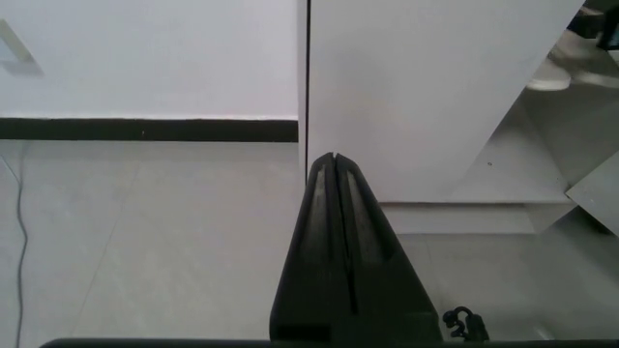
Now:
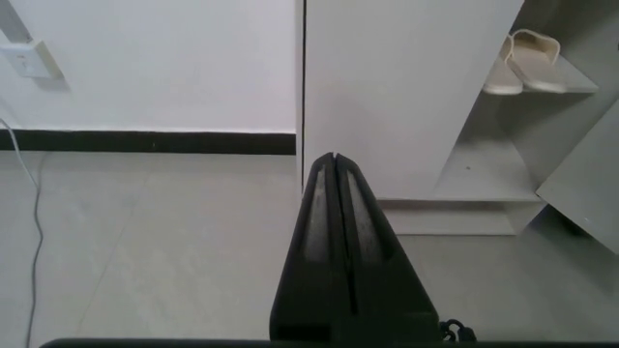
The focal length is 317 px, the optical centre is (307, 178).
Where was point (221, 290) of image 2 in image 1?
[219, 297]
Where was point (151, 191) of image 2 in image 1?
[142, 186]
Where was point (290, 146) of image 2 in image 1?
[292, 133]
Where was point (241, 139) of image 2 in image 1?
[238, 127]
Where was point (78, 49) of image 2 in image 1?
[45, 28]
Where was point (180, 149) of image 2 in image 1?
[172, 137]
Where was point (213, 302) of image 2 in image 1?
[211, 310]
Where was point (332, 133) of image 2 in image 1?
[340, 137]
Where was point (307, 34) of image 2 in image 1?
[311, 24]
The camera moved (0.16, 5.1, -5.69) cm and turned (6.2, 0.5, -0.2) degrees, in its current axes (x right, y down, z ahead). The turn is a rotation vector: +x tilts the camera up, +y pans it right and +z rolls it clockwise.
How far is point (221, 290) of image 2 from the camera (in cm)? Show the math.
Same point in image 1: (219, 297)
Lens distortion: small
Corrected for the turn = (219, 297) rotated by (-6.2, -0.5, 0.2) degrees = (211, 338)
Disparity in y = 338 - 290 = 48 px
Pixels from centre = 338 - 178 = 160 px
Depth = (focal length * move down - pixels from centre * move ahead) / disparity = (317 * 5.1 - 160 * (-5.69)) / 48 = (1616.7 - (-910.4)) / 48 = 2527.1 / 48 = 52.6 cm
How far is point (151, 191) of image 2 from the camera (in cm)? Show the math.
Same point in image 1: (142, 186)
Lens distortion: small
Corrected for the turn = (142, 186) rotated by (-6.2, -0.5, 0.2) degrees = (137, 220)
Disparity in y = 220 - 191 = 29 px
Pixels from centre = 220 - 178 = 42 px
Depth = (focal length * move down - pixels from centre * move ahead) / disparity = (317 * 5.1 - 42 * (-5.69)) / 29 = (1616.7 - (-238.98)) / 29 = 1855.68 / 29 = 64.0 cm
